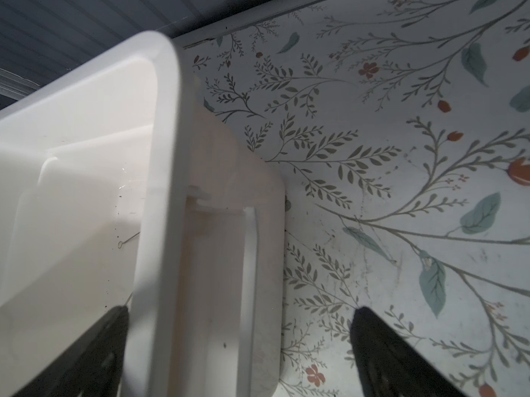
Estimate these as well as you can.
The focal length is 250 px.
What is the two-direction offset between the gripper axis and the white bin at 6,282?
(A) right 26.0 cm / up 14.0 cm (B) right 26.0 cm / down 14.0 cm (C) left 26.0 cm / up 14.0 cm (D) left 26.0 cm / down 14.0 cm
(D)
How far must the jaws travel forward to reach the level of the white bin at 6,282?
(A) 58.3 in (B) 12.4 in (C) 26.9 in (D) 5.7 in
(D)
